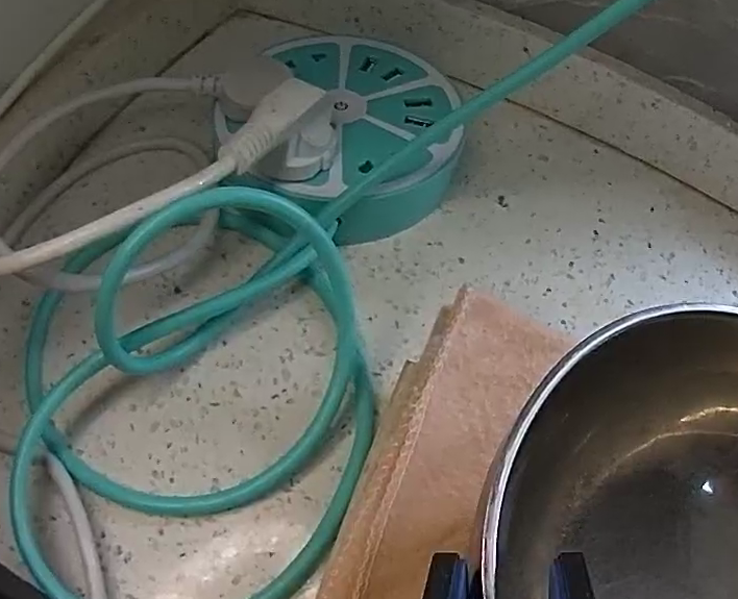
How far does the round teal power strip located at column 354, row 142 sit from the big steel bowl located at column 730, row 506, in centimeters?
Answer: approx 20.5 centimeters
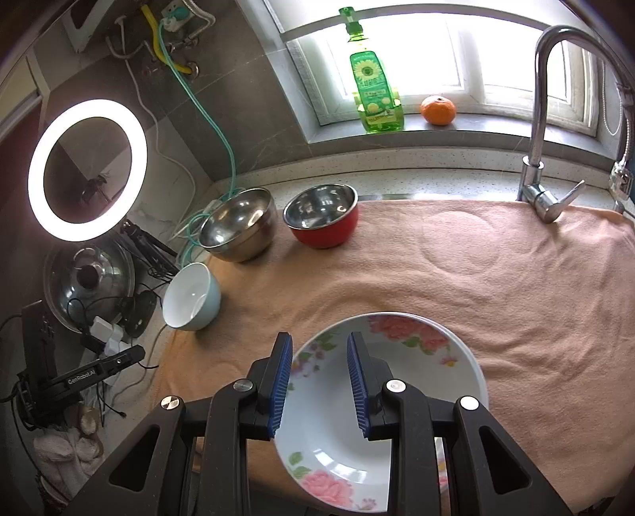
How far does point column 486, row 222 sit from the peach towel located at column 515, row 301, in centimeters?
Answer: approx 13.2 centimeters
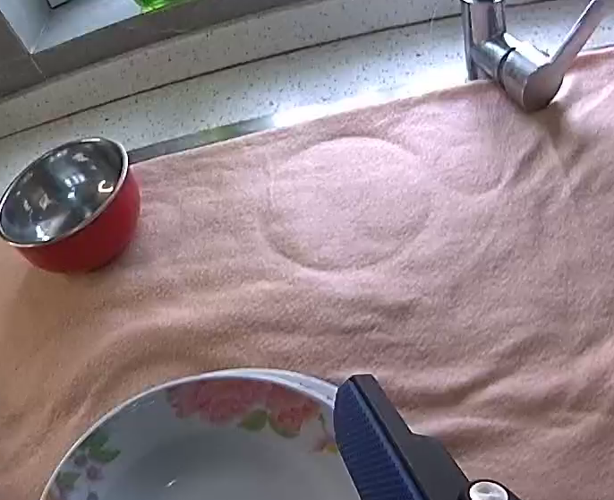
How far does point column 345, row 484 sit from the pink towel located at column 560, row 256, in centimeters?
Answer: approx 18.6 centimeters
